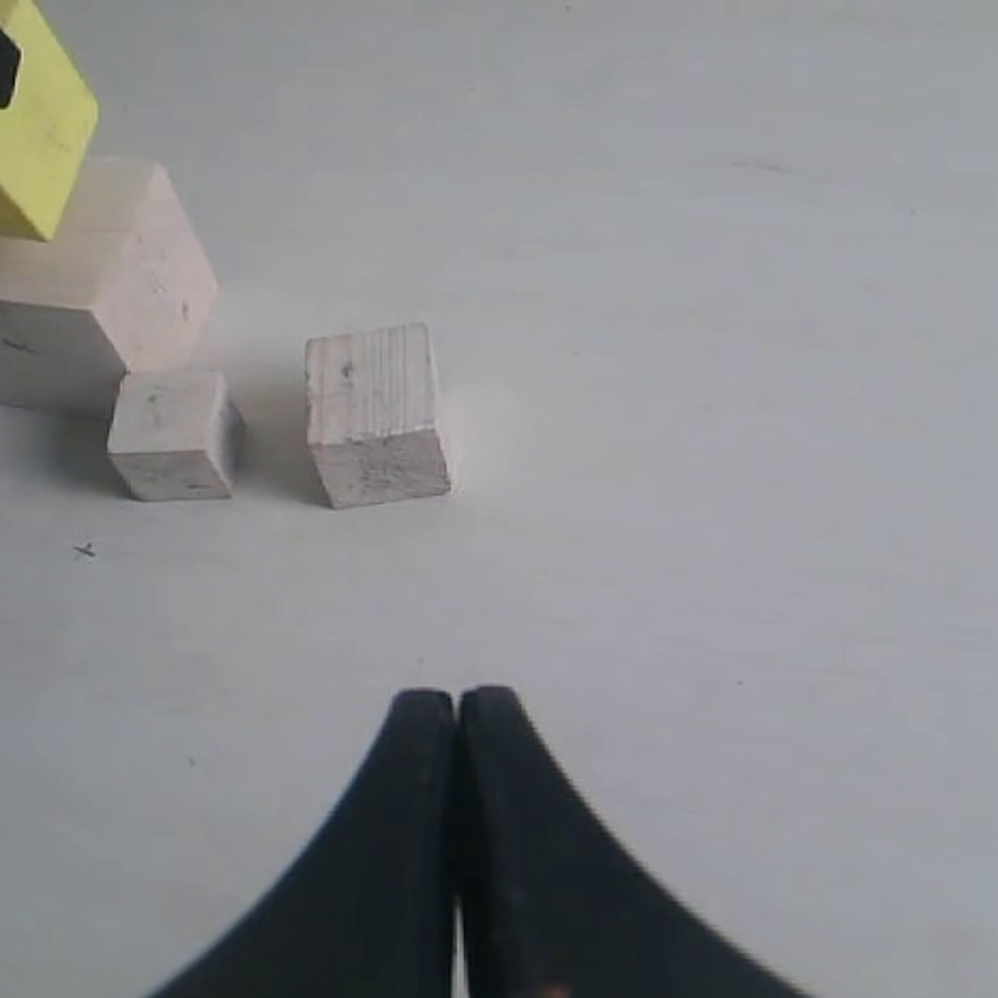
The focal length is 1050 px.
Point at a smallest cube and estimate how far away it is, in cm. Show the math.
Location: (177, 434)
Opposite edges: (110, 435), (243, 435)
Span in pixels = 243 − 110 = 133 px
Physical span ≈ 5.4 cm
Distance = focal length × physical span / span in pixels = 1050 × 5.4 / 133 = 42.6 cm
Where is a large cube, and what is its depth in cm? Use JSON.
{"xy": [52, 320], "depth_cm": 40.8}
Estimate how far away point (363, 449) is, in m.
0.39
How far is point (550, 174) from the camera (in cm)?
50.8
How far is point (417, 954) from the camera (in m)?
0.07
